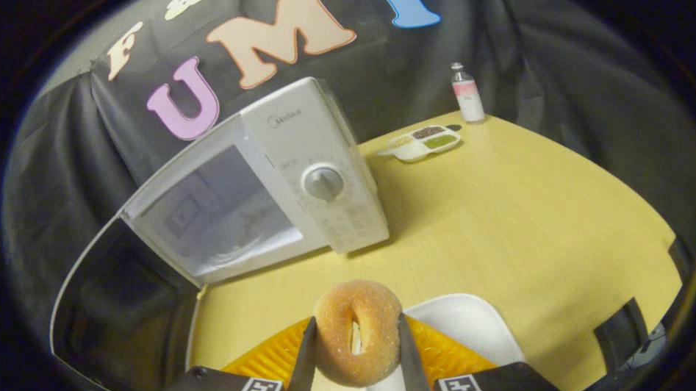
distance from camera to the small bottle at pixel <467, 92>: 48 cm
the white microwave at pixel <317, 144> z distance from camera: 24 cm
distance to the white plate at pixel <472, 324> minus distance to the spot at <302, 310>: -11 cm
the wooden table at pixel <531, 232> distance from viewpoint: 23 cm
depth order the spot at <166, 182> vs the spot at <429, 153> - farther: the spot at <429, 153>
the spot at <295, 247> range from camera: 36 cm
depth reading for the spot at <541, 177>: 29 cm
